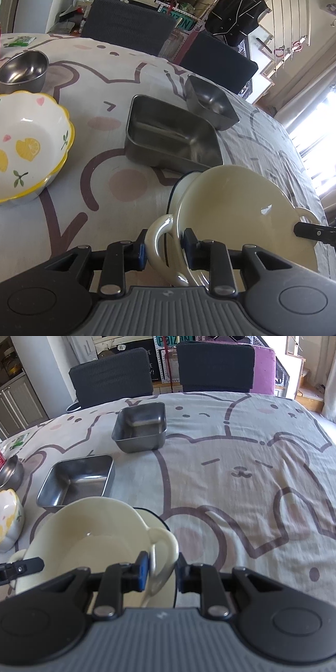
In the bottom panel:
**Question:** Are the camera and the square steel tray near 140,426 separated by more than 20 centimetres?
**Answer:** yes

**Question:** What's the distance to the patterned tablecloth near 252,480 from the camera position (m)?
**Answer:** 0.306

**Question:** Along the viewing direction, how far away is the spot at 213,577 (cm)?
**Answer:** 8.1

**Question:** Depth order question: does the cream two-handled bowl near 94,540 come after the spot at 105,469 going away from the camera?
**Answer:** no

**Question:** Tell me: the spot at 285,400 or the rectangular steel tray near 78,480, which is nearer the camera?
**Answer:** rectangular steel tray near 78,480

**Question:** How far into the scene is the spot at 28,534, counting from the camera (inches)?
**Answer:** 11.5

